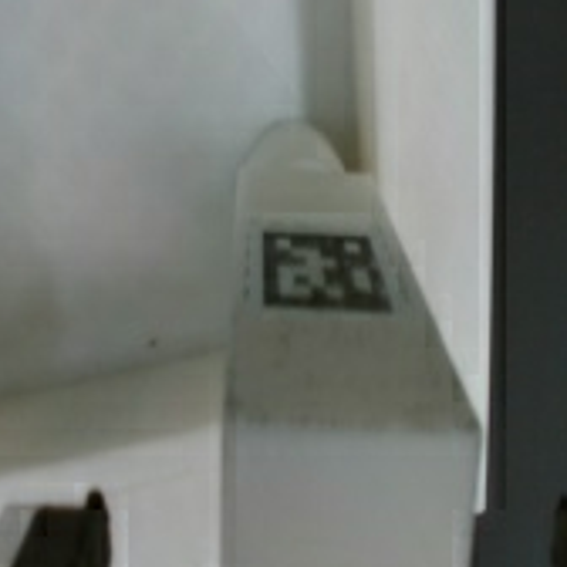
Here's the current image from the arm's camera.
Ranking the point at column 426, row 248 and the point at column 430, row 386 by depth, the farther comes out as the point at column 426, row 248.
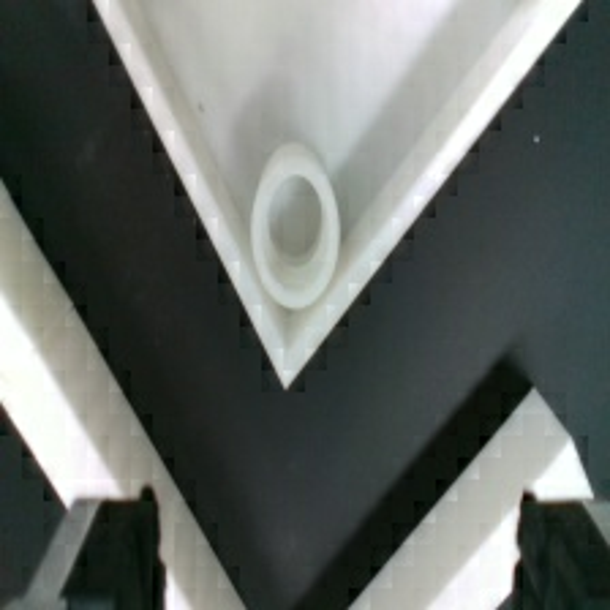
Ranking the point at column 232, row 526 and the point at column 20, row 181 by depth, the farther comes out as the point at column 232, row 526.
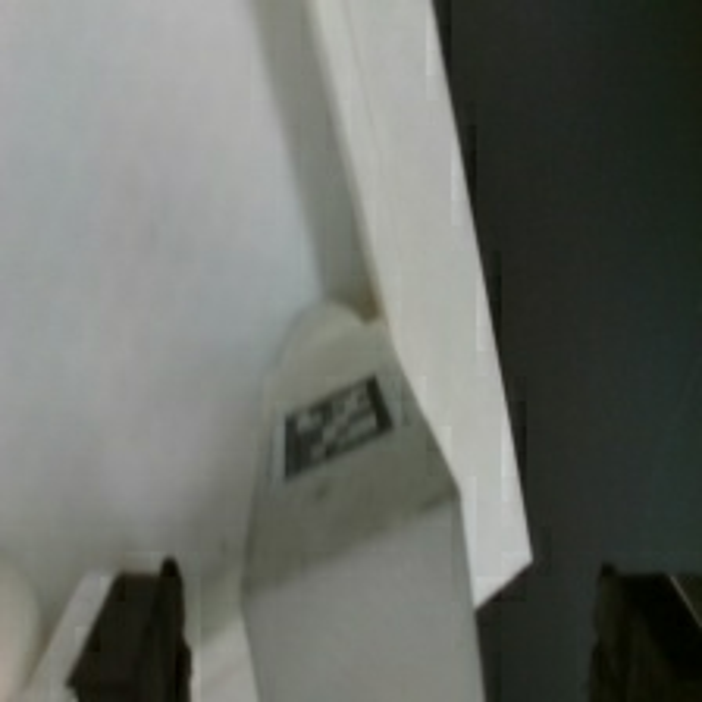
Ranking the point at column 437, row 148 and the point at column 481, row 233 by depth, the farther comes out as the point at column 481, row 233.
